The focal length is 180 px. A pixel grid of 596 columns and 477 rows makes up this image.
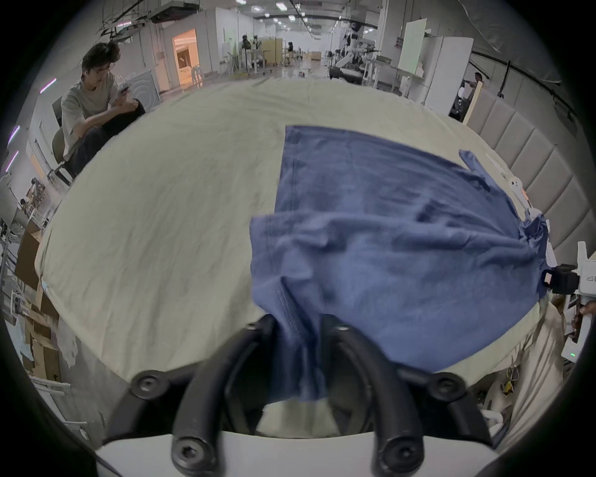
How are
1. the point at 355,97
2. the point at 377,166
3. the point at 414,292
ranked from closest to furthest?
the point at 414,292
the point at 377,166
the point at 355,97

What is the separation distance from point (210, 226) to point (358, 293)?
16.1 centimetres

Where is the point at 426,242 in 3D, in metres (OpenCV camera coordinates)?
(0.152, 0.003, 0.174)

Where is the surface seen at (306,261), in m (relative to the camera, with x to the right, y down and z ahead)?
(0.007, 0.019, 0.155)

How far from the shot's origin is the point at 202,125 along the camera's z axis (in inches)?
12.39

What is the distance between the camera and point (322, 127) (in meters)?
0.308

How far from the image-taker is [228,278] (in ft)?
0.472

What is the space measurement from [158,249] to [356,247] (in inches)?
8.36

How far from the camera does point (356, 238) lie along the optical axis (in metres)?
0.178

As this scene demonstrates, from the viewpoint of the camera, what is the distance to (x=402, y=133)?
0.338 metres

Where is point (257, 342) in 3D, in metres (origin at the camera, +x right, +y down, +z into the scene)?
(-0.023, 0.057, 0.085)

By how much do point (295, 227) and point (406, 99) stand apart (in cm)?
110.5

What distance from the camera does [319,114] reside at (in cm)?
34.6

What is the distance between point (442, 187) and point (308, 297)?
30.4 cm

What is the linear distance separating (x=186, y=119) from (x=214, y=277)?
1.626 ft

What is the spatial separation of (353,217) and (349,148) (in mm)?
166

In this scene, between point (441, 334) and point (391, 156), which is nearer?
point (441, 334)

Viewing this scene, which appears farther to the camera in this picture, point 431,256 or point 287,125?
point 287,125

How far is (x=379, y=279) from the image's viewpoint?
0.156m

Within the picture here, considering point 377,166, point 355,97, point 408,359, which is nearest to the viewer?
point 408,359

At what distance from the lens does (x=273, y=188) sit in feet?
0.663

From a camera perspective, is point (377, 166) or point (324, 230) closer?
point (324, 230)

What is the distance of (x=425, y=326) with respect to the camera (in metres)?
0.136
